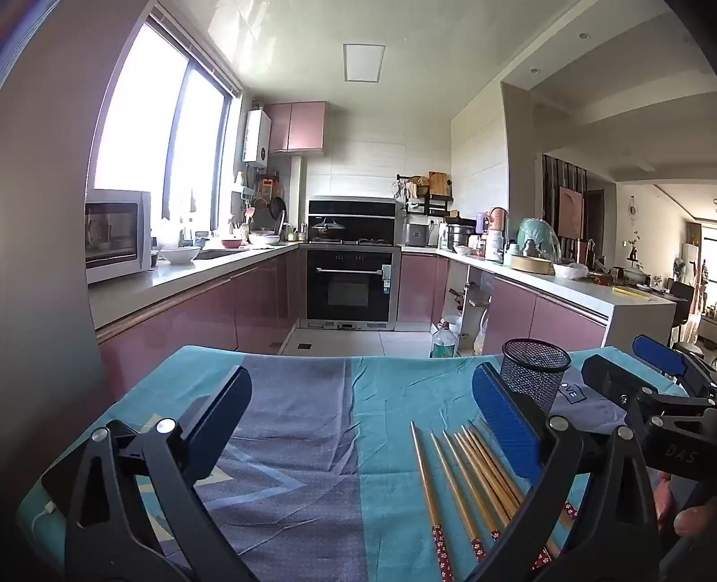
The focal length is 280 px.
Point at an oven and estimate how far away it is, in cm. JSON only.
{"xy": [352, 281], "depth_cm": 246.8}
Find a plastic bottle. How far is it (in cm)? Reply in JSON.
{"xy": [444, 342], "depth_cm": 183.5}
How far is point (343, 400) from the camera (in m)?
0.337
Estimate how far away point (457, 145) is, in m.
2.530
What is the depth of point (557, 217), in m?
2.910
